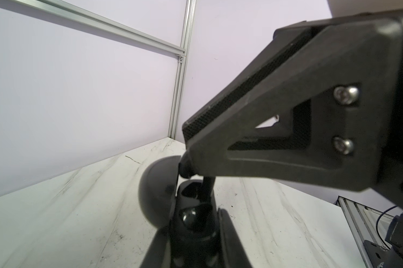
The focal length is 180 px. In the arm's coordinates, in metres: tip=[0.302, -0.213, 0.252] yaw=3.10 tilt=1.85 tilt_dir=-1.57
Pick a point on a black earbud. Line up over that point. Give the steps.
Black earbud: at (208, 185)
Going straight down, the gripper lands at: (197, 220)
Gap right in the image ≈ 0.002 m
Gap up in the image ≈ -0.001 m
Image right, in the arm's axes = (cos(yaw), sin(yaw)) = (cos(3.10), sin(3.10)) = (-0.999, 0.042)
Image up, in the arm's axes = (-sin(yaw), cos(yaw)) = (-0.042, -0.999)
Move = gap right * image right + gap up * image up = 0.002 * (-0.999, 0.042) + (-0.001) * (-0.042, -0.999) = (-0.002, 0.001) m
New position = tip + move = (0.302, -0.213) + (-0.002, 0.001) = (0.300, -0.212) m
Length of the move = sqrt((-0.002)^2 + 0.001^2) = 0.002 m
Lined up to begin with (within 0.02 m)? 0.002 < 0.02, so yes
